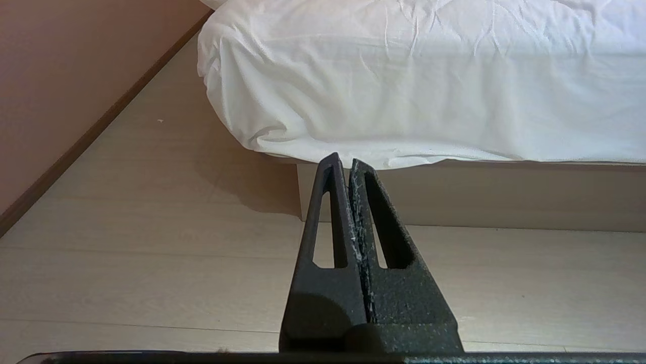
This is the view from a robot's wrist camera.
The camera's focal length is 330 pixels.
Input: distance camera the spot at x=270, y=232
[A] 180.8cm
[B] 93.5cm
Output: [B]
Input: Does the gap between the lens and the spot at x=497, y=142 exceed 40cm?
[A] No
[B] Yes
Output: [B]
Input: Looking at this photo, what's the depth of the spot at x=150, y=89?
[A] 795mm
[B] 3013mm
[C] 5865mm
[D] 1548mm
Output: [D]
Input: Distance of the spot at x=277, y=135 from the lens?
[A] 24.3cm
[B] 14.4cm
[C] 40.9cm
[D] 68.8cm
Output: [D]
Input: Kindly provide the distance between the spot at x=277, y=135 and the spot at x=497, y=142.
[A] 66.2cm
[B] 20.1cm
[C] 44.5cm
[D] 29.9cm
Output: [C]
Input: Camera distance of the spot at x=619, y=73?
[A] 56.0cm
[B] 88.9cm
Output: [A]
